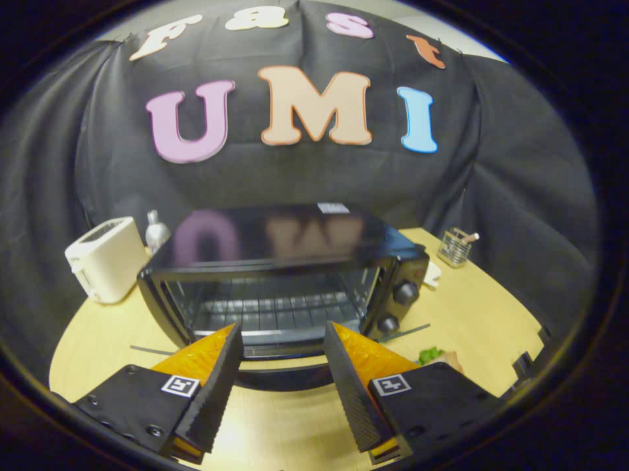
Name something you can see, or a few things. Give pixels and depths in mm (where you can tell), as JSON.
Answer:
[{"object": "table", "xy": [475, 308]}, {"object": "black toaster oven", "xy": [285, 275], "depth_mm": 200}]

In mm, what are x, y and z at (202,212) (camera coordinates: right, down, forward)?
(-194, -49, 339)

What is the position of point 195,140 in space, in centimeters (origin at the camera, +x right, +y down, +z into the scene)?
(-34.1, -33.3, 50.6)

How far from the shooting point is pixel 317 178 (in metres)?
0.644

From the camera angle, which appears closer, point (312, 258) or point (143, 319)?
point (312, 258)

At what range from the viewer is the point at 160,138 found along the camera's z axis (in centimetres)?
46.8

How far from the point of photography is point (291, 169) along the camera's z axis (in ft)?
2.021

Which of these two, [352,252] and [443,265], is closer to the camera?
[352,252]

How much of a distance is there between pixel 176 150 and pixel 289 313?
0.608 metres

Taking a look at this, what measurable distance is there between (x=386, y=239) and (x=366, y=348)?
19.0 cm

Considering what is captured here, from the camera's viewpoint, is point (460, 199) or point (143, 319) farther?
point (460, 199)

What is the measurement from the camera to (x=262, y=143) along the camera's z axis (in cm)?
56.1

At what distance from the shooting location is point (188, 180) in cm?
56.0

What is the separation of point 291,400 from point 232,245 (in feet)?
0.815

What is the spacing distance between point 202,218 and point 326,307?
0.860 feet

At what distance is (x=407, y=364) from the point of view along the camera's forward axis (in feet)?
0.264

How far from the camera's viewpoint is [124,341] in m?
0.222

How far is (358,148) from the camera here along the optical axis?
2.032 feet
